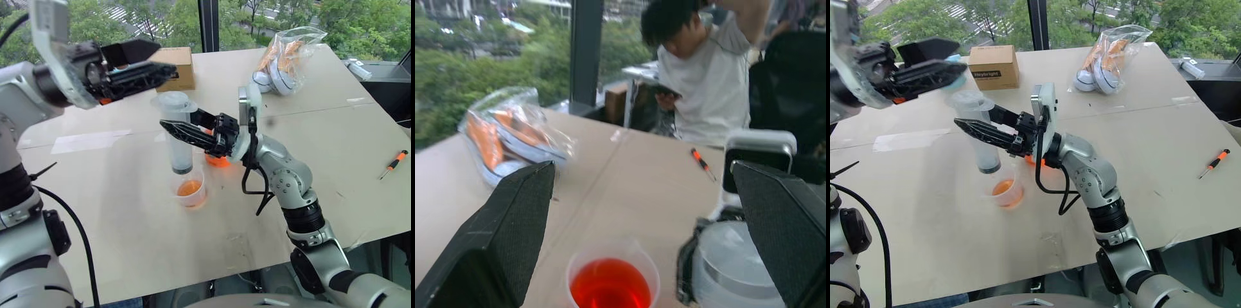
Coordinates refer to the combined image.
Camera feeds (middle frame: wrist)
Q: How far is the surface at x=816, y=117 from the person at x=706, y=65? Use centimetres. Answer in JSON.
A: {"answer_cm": 53.0}
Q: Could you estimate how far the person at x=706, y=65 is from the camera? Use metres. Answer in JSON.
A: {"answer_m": 0.935}
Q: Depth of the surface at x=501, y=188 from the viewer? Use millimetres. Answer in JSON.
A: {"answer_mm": 72}
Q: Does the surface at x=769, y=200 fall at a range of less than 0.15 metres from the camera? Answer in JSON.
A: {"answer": true}
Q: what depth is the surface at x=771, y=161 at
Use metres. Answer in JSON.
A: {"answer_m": 0.165}
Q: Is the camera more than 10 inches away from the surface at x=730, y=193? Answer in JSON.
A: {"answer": false}
